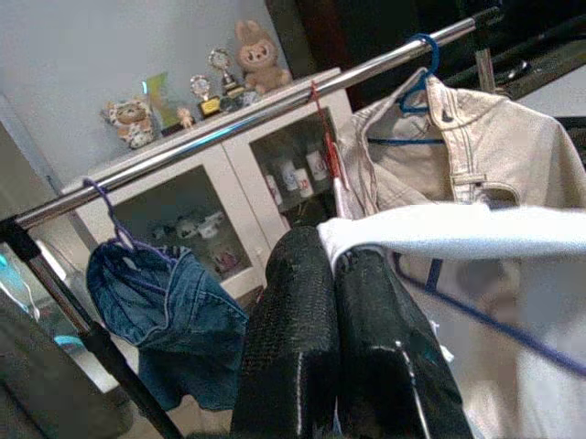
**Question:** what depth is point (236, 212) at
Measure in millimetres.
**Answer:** 914mm or so.

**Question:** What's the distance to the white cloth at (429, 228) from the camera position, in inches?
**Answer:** About 3.5in.

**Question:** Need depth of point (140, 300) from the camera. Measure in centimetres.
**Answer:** That's 54.7cm.

